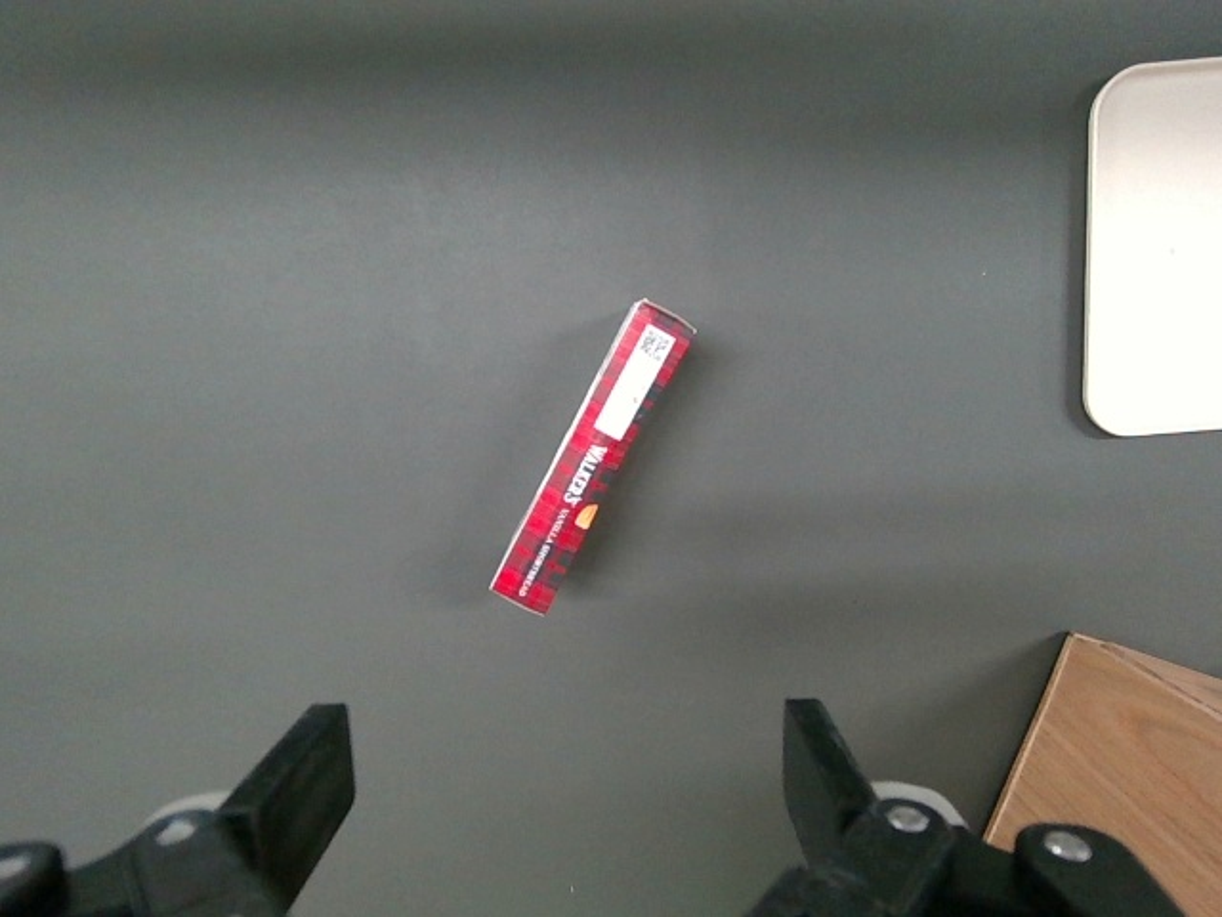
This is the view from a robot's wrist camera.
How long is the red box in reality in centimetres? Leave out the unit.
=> 22.1
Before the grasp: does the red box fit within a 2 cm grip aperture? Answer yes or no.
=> no
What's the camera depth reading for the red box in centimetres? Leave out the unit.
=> 47.7
